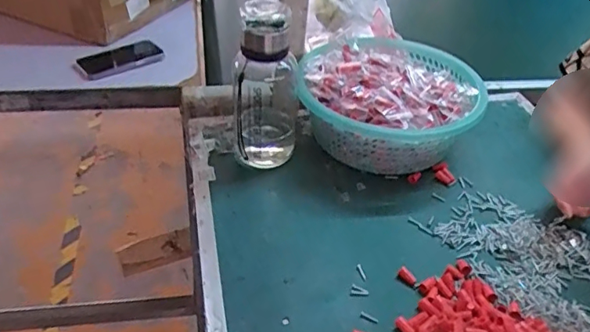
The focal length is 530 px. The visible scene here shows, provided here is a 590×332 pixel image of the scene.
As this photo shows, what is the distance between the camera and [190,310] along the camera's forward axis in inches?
52.52

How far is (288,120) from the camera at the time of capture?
0.786 metres

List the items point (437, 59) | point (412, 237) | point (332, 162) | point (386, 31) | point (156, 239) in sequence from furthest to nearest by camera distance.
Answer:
point (156, 239), point (386, 31), point (437, 59), point (332, 162), point (412, 237)

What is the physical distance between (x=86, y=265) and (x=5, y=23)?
732 mm

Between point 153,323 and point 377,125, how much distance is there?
2.965 feet

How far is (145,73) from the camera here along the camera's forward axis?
3.240 ft

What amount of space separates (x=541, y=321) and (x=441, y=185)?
0.250m

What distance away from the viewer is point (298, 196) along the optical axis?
0.730m

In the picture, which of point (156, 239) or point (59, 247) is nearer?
point (156, 239)

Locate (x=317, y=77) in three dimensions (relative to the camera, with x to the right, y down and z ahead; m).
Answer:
(0.034, -0.132, 0.792)

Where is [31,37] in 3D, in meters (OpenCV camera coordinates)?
(-0.545, -0.267, 1.091)

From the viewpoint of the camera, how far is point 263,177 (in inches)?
29.57

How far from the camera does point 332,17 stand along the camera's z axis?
98.9 cm

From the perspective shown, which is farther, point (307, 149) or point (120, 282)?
point (120, 282)

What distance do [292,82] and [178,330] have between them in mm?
842

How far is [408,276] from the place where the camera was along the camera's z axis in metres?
0.612

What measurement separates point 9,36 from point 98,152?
32.80 inches

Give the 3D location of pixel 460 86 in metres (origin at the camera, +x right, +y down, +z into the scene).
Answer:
(0.251, -0.120, 0.798)

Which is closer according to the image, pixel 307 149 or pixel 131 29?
pixel 307 149

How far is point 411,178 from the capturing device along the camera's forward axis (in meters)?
0.763

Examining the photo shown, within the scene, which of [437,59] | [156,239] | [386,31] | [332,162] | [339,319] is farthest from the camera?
[156,239]

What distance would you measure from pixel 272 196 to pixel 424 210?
207 millimetres

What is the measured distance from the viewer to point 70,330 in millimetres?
1294
